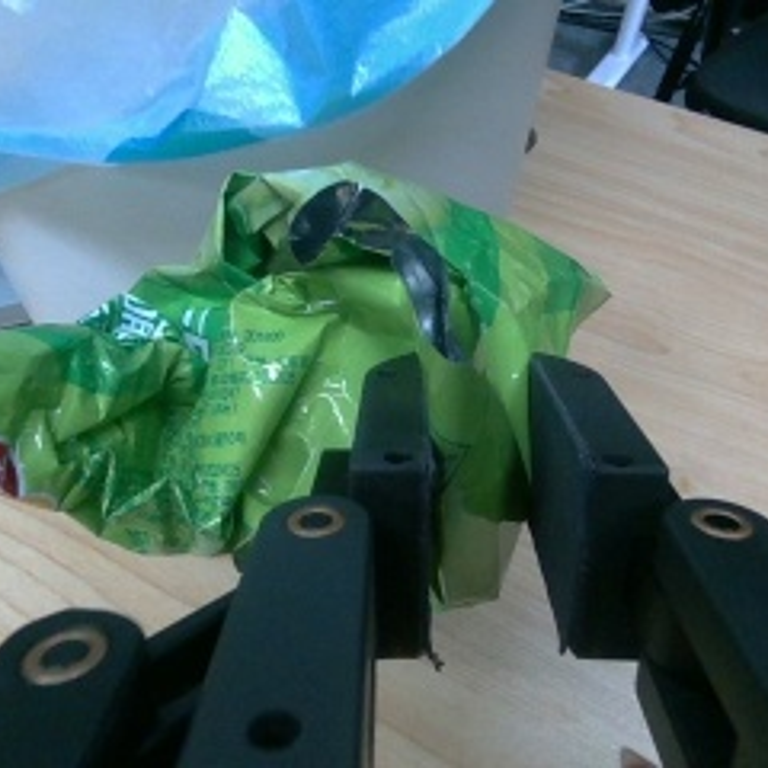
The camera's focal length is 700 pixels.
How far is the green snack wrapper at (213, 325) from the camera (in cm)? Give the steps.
True span: about 6.2 cm
Opposite edges: (132, 549), (269, 173)
Span in pixels = sqrt((269 - 132)^2 + (549 - 173)^2) = 400 px
Distance = focal length * true span / span in pixels = 700 * 6.2 / 400 = 10.8 cm
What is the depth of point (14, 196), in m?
0.175
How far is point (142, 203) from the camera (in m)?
0.176
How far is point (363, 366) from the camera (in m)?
0.106
